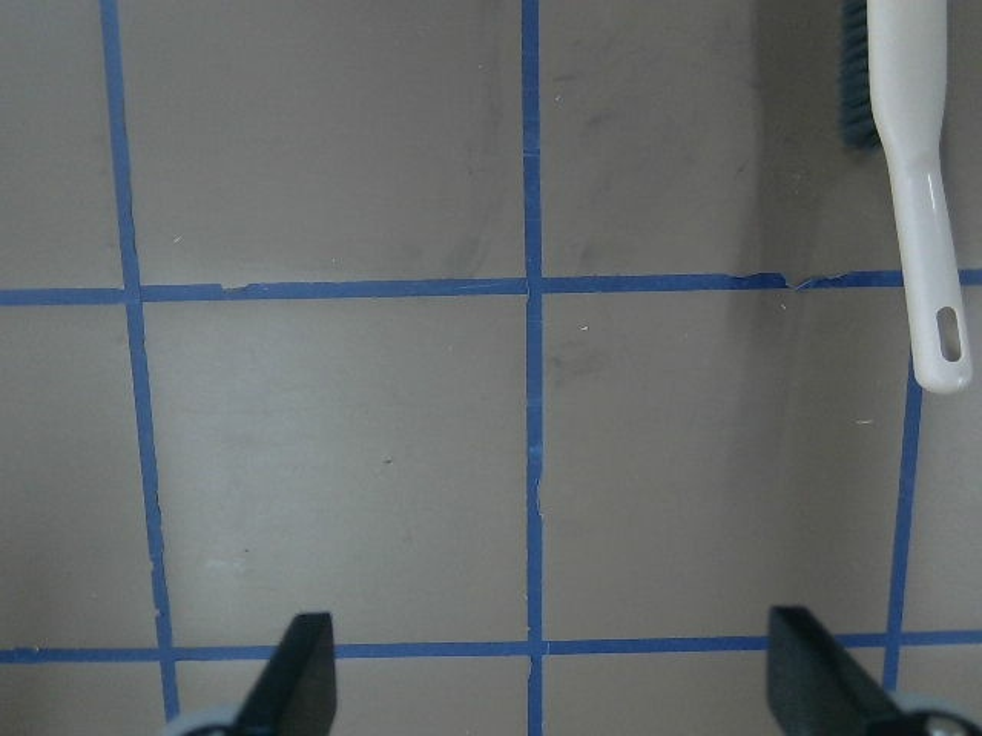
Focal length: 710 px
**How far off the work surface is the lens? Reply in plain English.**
The camera is 436 millimeters above the work surface.

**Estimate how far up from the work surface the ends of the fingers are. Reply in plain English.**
The fingertips are 289 millimeters off the work surface.

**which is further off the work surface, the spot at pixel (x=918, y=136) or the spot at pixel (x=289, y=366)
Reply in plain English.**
The one that's higher is the spot at pixel (x=918, y=136).

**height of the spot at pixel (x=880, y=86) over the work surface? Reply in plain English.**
Relative to the work surface, the height of the spot at pixel (x=880, y=86) is 50 millimeters.

